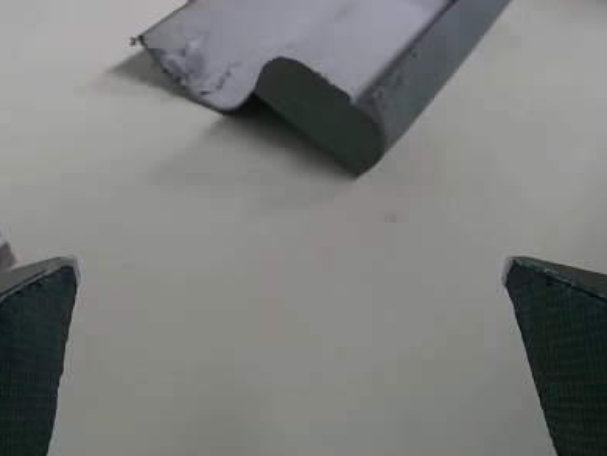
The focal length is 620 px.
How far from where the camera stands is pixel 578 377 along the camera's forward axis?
0.280 ft

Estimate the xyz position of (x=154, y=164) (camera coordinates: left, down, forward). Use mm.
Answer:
(58, -25, 235)

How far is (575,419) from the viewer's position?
3.40 inches

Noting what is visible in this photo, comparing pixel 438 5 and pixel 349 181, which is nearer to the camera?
pixel 349 181

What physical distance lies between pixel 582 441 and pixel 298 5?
28.4 centimetres

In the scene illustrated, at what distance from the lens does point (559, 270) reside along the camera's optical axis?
96 mm

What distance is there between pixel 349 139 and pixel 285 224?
4.3 cm

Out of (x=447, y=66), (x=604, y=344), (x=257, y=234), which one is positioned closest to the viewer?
(x=604, y=344)

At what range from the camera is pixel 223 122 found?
0.842 feet

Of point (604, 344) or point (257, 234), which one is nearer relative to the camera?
point (604, 344)

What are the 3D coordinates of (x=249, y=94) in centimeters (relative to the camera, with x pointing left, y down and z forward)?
(2.3, -5.7, 26.3)

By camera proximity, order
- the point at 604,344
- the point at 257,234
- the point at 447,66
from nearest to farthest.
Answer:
the point at 604,344 → the point at 257,234 → the point at 447,66

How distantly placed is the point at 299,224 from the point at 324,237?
0.010 metres

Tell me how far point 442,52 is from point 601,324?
214 mm

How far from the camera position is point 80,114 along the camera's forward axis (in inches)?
9.85

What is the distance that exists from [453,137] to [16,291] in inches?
8.64

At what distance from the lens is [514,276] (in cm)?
10.4

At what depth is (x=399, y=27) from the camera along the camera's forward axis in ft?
1.021

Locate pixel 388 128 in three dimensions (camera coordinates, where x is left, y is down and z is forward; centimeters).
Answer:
(-3.1, -3.7, 23.3)

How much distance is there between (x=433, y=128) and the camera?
268 mm

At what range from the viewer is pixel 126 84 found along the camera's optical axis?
26.7cm

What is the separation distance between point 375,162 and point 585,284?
0.155 m

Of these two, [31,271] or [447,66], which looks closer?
[31,271]
